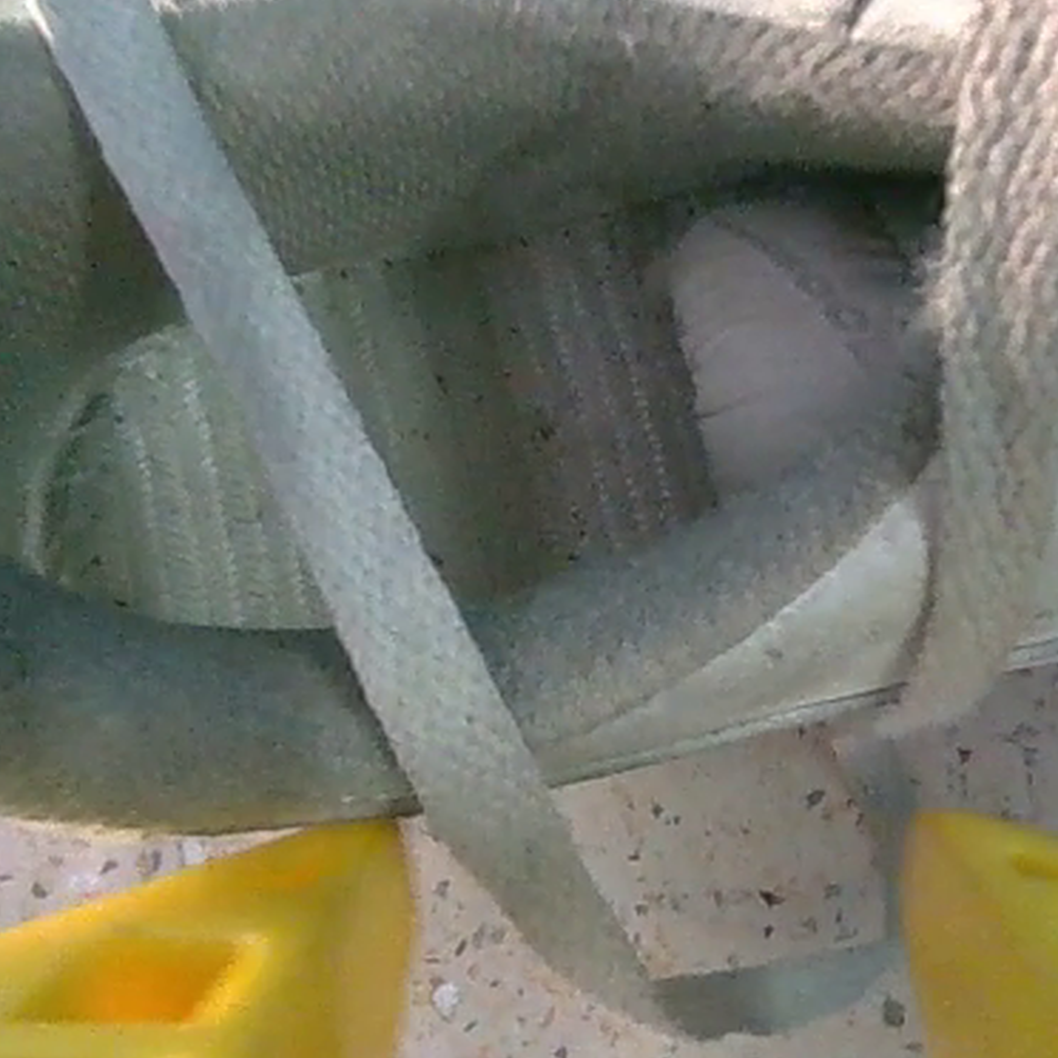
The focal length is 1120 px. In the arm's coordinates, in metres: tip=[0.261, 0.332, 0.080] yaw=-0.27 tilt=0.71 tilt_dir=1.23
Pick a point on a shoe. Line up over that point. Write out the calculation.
Shoe: at (217, 328)
Going straight down, the gripper lands at: (627, 814)
Offset right in the image: about -0.032 m
Offset up in the image: about 0.039 m
Image right, in the arm's axes = (cos(yaw), sin(yaw)) = (cos(-0.27), sin(-0.27)) = (0.964, -0.267)
Image up, in the arm's axes = (-sin(yaw), cos(yaw)) = (0.267, 0.964)
Move = offset right * image right + offset up * image up = -0.032 * (0.964, -0.267) + 0.039 * (0.267, 0.964) = (-0.020, 0.046) m
Target = tip + move = (0.261, 0.332) + (-0.020, 0.046) = (0.241, 0.378) m
Length of the move = sqrt((-0.020)^2 + 0.046^2) = 0.050 m
Lined up before the move (within 0.02 m)? 0.050 >= 0.02, so no
